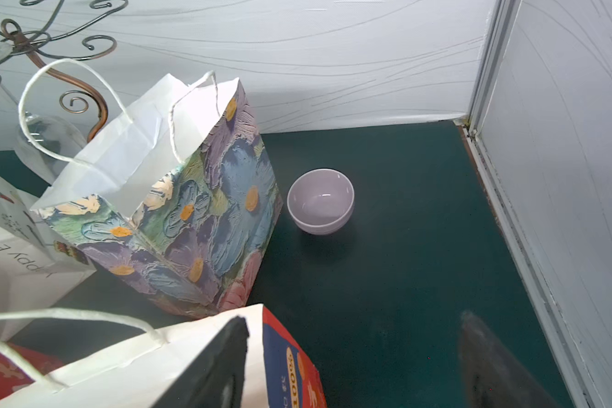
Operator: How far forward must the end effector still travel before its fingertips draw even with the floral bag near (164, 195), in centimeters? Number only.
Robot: 19
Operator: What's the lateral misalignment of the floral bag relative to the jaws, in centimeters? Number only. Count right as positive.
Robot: -18
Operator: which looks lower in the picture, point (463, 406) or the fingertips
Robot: point (463, 406)
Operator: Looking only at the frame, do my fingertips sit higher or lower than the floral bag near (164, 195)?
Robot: lower
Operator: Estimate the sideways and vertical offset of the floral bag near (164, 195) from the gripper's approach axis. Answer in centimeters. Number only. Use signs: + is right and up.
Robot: [-18, -8]
